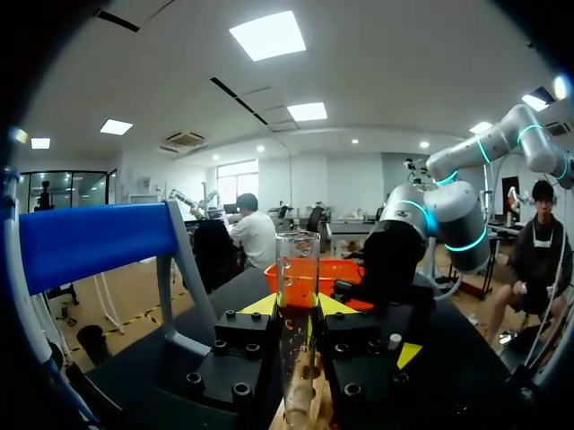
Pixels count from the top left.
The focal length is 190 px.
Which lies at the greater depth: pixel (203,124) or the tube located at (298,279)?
That would be pixel (203,124).
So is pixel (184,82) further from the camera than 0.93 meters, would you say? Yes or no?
Yes.
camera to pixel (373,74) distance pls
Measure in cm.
166.2 centimeters or so.
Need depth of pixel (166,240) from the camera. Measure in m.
0.204 meters.
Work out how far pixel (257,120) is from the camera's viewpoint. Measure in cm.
Around 309.2 centimeters.
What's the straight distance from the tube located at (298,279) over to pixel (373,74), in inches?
About 103.2 inches.
